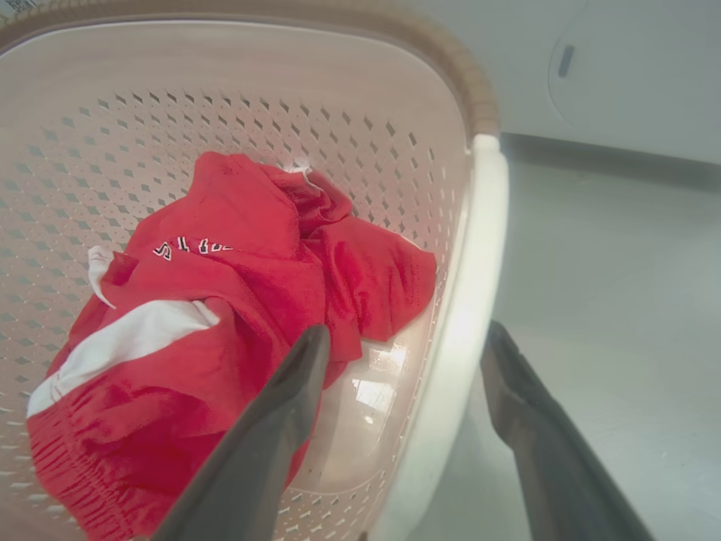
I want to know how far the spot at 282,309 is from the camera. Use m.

0.191 m.

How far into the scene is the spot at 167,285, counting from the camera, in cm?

Roughly 18.2 cm.

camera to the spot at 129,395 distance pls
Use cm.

The camera is 14.1 cm from the spot at 129,395.

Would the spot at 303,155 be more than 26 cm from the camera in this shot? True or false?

false

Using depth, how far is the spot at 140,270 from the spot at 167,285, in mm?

The distance is about 27 mm.

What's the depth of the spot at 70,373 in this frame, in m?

I'd say 0.141 m.

